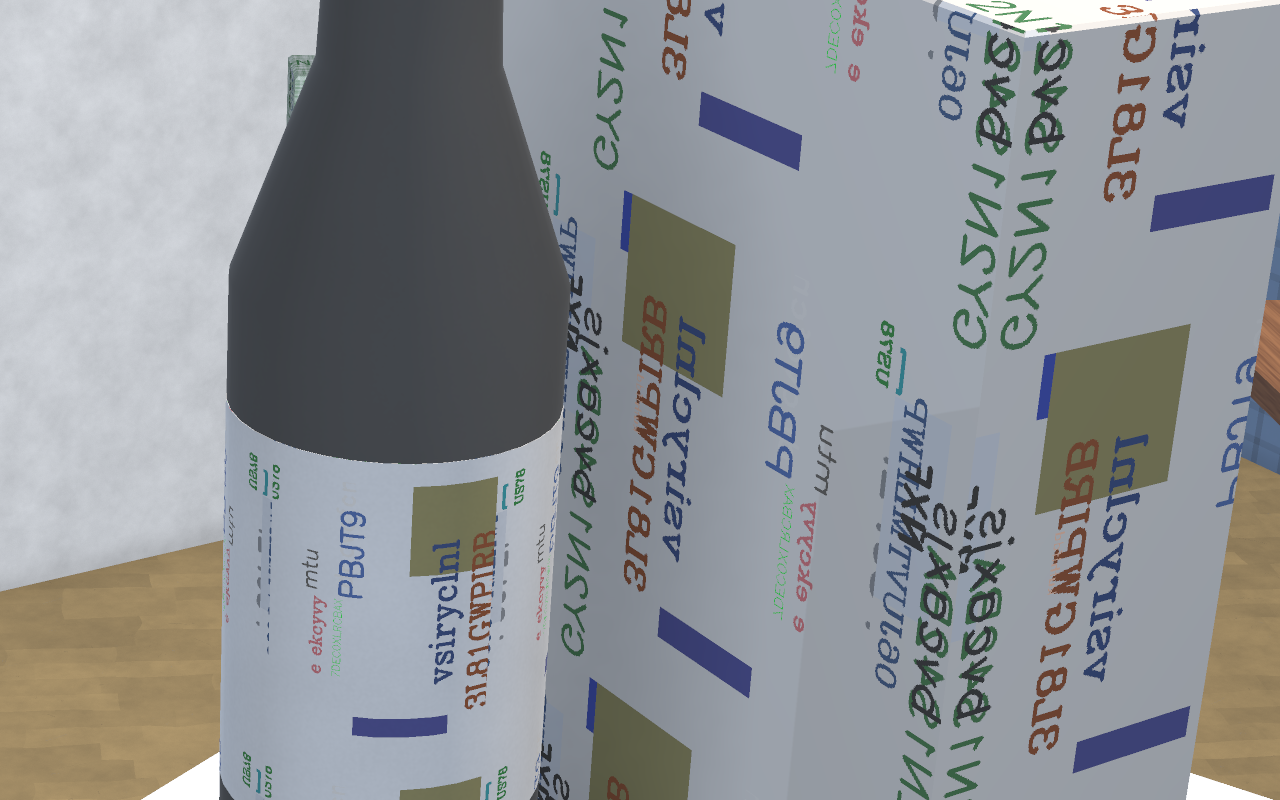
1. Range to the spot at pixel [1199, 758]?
354 centimeters
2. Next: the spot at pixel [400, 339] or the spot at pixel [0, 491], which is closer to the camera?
the spot at pixel [400, 339]
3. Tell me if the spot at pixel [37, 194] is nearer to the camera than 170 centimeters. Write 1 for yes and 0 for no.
0
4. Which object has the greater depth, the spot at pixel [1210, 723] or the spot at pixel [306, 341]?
the spot at pixel [1210, 723]
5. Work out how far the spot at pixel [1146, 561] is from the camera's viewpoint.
50 centimeters
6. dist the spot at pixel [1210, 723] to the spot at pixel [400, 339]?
325 centimeters
